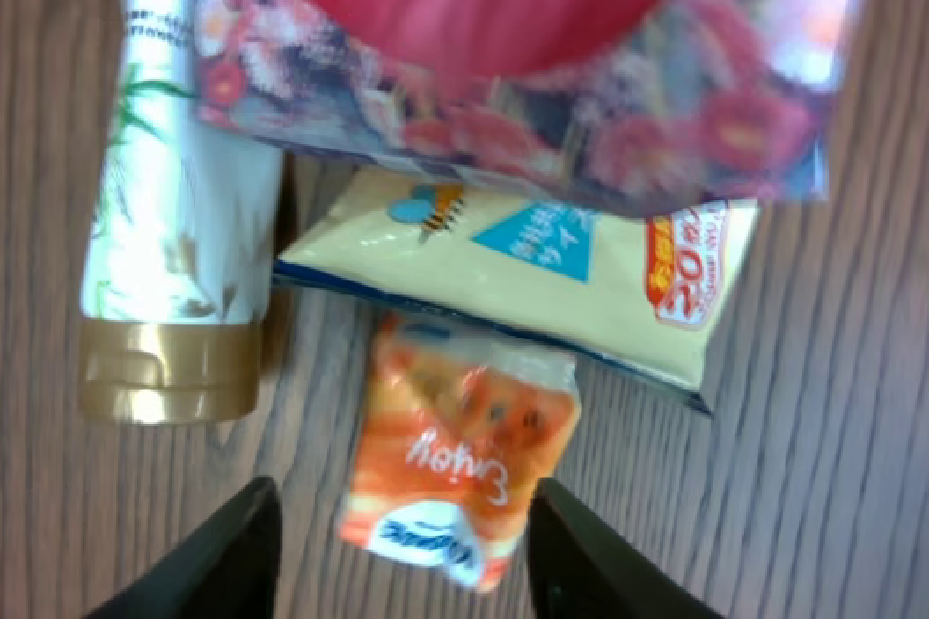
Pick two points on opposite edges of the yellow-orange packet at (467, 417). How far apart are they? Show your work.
Actual size ≈ 7.0 cm
Endpoints: (430, 567), (488, 333)
Apparent size = √((488 − 430)² + (567 − 333)²) = 241 px
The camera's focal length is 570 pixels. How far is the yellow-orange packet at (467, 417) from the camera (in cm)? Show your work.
Distance from the camera = focal length × actual size ÷ apparent size = 570 × 7.0 ÷ 241 = 16.6 cm
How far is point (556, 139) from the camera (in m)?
0.084
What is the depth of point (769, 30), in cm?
6.8
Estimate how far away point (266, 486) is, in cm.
8.9
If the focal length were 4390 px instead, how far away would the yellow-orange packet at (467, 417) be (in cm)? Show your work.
Distance from the camera = focal length × actual size ÷ apparent size = 4390 × 7.0 ÷ 241 = 127.5 cm
